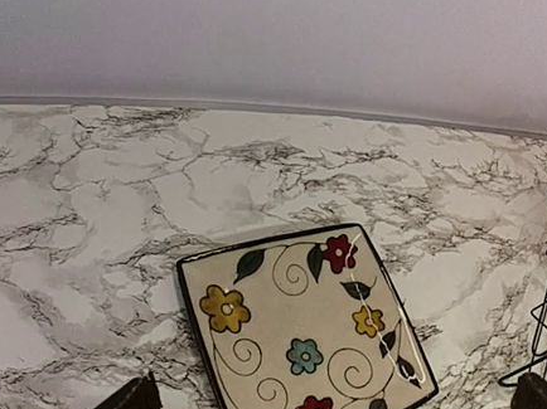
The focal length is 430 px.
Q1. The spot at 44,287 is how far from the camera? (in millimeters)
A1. 365 millimeters.

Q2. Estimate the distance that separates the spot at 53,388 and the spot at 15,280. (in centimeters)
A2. 11.0 centimeters.

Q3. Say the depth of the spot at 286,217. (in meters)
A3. 0.478 meters.

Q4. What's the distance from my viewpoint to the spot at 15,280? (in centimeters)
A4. 36.0 centimeters.

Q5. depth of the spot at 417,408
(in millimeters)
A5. 367 millimeters.

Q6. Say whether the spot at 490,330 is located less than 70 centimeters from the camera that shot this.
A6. Yes.

